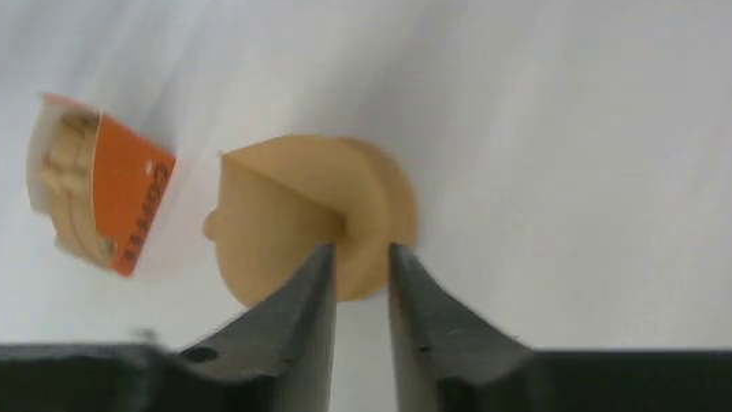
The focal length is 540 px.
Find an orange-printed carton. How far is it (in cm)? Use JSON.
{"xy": [99, 178], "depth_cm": 42.1}
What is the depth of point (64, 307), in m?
0.52
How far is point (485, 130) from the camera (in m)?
0.49
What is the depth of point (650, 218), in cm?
45.3
